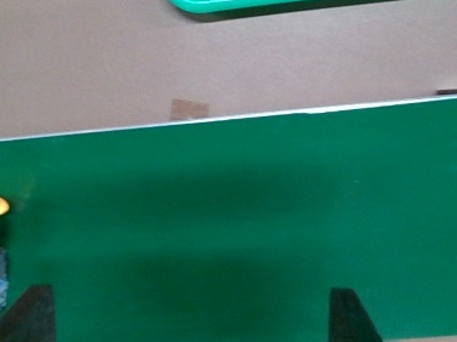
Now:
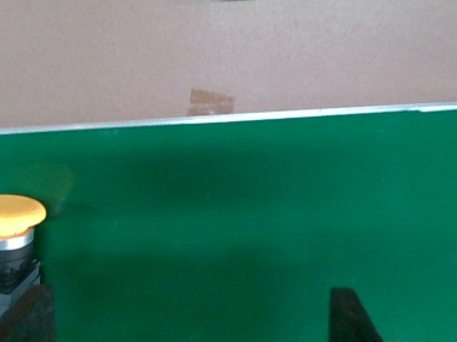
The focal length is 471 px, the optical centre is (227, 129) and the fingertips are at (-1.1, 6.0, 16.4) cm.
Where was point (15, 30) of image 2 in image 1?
[21, 55]
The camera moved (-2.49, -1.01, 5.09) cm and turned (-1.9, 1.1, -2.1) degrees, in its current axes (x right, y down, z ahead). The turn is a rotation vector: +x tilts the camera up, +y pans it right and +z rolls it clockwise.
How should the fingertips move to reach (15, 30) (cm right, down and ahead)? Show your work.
Same point in image 1: (21, 55)
Lens distortion: small
Corrected for the turn = (21, 55) rotated by (1.9, -1.1, 2.1) degrees = (12, 30)
Parallax in x = 12 - 15 = -3 px, too small to triangulate
Estimated depth ≈ 30.9 cm
Right of the camera ≈ -14.1 cm
Down from the camera ≈ -6.5 cm
From the fingertips = (right, down, depth) - fingertips = (-14.1, -6.5, 30.9) - (-1.1, 6.0, 16.4) = (-13.0, -12.5, 14.5) cm
Would closing now pinch that exact spot? no
